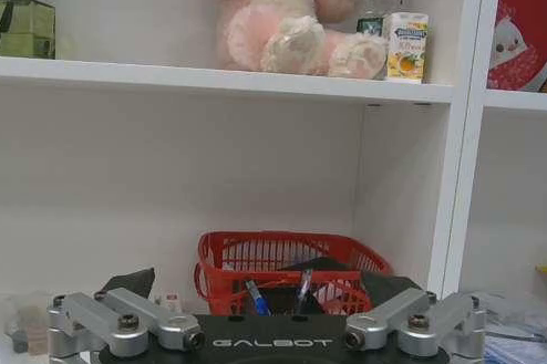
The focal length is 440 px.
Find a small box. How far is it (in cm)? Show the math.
Position in the image: (404, 30)
Opposite edges: (388, 47), (425, 47)
Span in the image = 425 - 388 = 37 px
Physical span ≈ 4.2 cm
Depth = focal length × physical span / span in the image = 440 × 4.2 / 37 = 49.9 cm
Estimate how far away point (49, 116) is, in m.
0.646
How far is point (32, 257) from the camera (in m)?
0.677
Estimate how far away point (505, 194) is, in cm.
74.0
